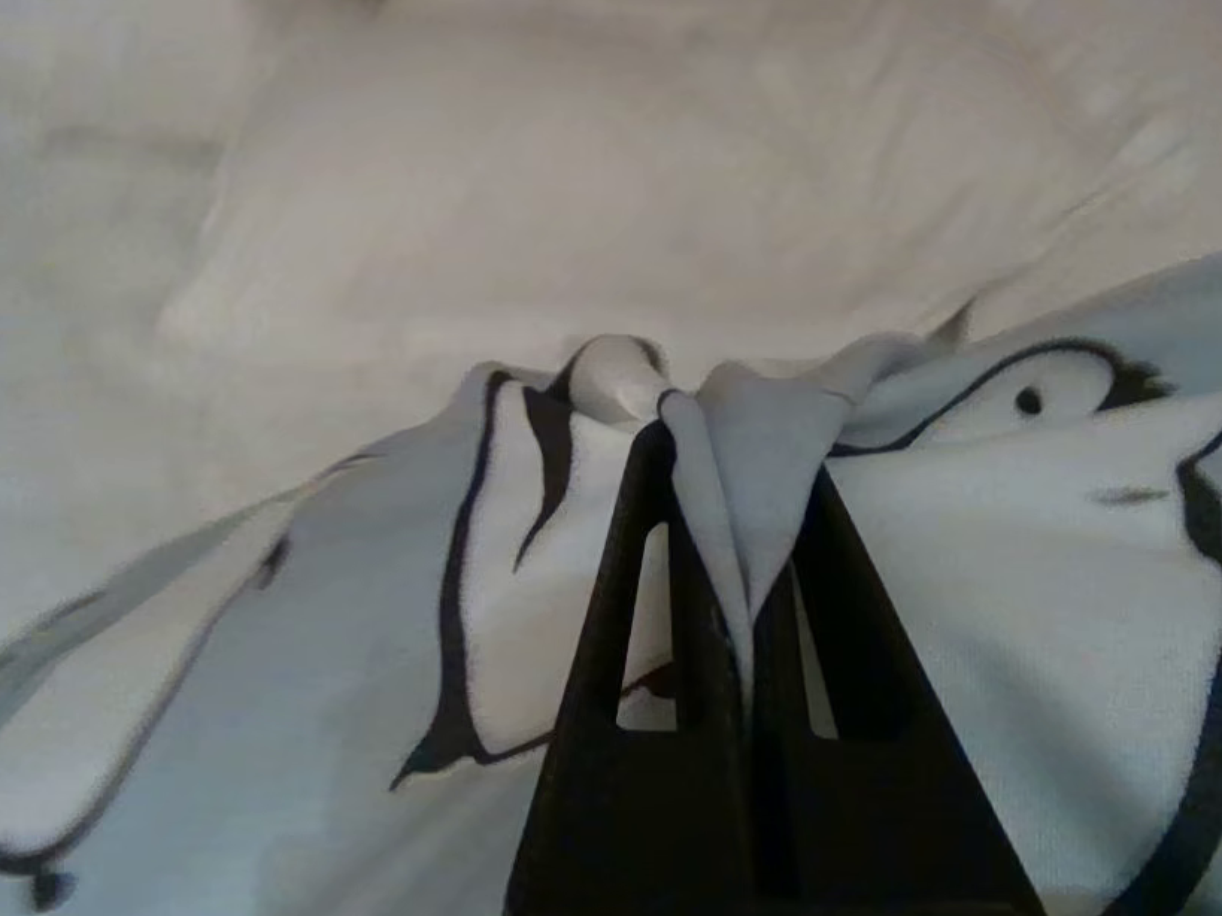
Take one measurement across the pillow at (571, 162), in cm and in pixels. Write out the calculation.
Real size ≈ 68.6 cm
Opposite edges: (232, 153), (1122, 178)
Apparent size = √((1122 - 232)² + (178 - 153)²) = 890 px
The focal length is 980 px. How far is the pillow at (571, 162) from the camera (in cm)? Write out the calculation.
Depth = focal length × real size / apparent size = 980 × 68.6 / 890 = 75.5 cm
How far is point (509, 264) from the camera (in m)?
0.729
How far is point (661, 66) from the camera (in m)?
0.786
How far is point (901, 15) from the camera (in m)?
0.818
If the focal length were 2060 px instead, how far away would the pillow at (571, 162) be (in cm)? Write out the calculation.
Depth = focal length × real size / apparent size = 2060 × 68.6 / 890 = 158.8 cm
